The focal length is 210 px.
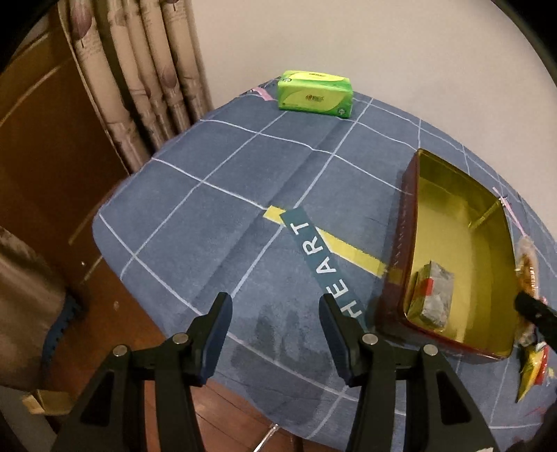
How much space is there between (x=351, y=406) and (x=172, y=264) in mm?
218

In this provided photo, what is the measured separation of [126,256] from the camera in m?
0.207

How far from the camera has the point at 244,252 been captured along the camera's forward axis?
20.5cm

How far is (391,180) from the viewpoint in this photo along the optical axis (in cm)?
25.5

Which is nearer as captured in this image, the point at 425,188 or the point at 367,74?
the point at 425,188

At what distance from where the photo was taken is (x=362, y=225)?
219 mm

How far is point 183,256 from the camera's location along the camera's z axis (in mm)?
206

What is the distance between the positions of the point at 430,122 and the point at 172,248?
0.582m

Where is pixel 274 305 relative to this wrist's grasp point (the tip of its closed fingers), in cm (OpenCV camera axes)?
(0.0, 2.2, 5.0)

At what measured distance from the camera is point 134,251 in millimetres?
210

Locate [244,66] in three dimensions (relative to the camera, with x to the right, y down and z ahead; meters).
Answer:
(-0.096, -0.554, 0.510)

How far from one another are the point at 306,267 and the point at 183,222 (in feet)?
0.474

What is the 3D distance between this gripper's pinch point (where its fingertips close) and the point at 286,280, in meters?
0.062

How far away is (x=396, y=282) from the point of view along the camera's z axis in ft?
0.510

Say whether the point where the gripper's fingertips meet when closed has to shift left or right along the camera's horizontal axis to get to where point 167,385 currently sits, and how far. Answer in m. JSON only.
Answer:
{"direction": "left", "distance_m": 0.033}

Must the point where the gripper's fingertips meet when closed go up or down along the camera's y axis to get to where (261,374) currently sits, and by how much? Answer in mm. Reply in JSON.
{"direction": "down", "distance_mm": 76}

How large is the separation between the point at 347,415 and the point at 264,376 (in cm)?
8.2

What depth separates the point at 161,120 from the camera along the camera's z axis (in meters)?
0.601

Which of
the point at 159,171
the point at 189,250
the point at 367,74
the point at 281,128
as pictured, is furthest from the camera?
the point at 367,74

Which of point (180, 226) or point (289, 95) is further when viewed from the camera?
point (289, 95)

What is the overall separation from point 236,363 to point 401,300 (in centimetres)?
14.0

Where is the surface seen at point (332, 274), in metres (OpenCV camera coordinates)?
(0.054, 0.033, 0.194)

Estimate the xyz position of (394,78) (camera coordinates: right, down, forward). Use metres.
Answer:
(0.278, -0.376, 0.328)

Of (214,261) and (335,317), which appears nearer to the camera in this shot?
(335,317)

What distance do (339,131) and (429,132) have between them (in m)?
0.241

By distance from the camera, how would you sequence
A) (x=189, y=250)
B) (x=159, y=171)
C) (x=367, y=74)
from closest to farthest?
1. (x=189, y=250)
2. (x=159, y=171)
3. (x=367, y=74)

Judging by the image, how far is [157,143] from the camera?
634mm
